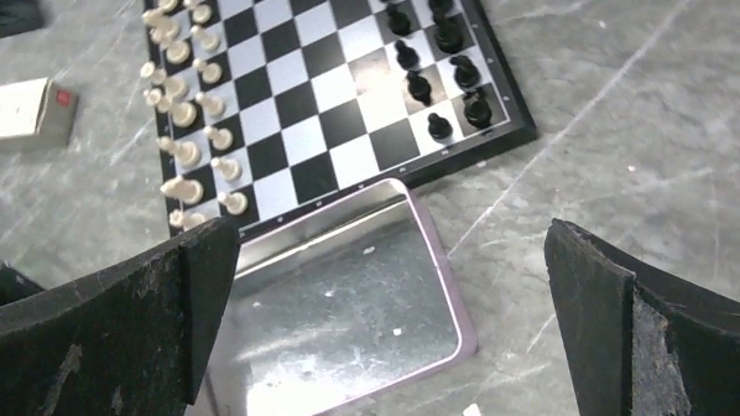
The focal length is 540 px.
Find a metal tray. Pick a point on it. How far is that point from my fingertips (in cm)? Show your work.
Where the fingertips would meet: pixel (389, 236), depth ≈ 14.9 cm
Metal tray: pixel (344, 320), depth ≈ 36.4 cm
Ahead = object depth − fingertip depth = 36.4 − 14.9 = 21.5 cm
Right of the fingertips ≈ -3.9 cm
Down from the fingertips ≈ 8.4 cm
Distance = √(ahead² + right² + down²) = √(21.5² + (-3.9)² + 8.4²) = 23.4 cm
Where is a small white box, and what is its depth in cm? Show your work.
Pixel: (12, 115)
Opposite edges: (10, 84), (16, 150)
Size in the image = √((16 − 10)² + (150 − 84)²) = 66 px
True size ≈ 6.0 cm
Distance from the camera = focal length × true size ÷ size in the image = 540 × 6.0 ÷ 66 = 49.1 cm
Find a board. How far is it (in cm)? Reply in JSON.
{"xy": [326, 120], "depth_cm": 40.1}
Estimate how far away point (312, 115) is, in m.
0.41
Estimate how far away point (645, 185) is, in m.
0.34
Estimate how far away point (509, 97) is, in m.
0.36
